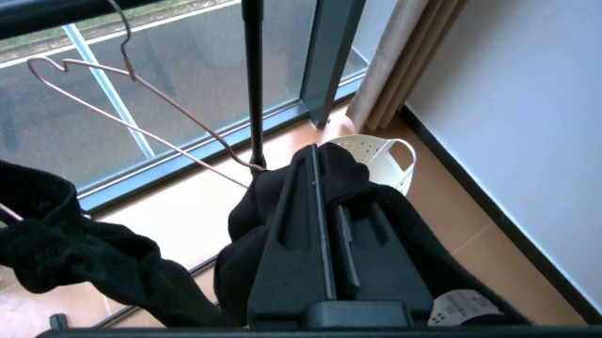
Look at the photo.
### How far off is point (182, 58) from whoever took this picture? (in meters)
1.039 m

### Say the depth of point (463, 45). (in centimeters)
126.5 cm

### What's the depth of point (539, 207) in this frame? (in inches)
50.1 in

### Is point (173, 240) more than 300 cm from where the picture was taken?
Nope

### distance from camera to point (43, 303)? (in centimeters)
114.3 cm

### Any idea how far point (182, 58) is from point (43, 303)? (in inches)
41.7 in

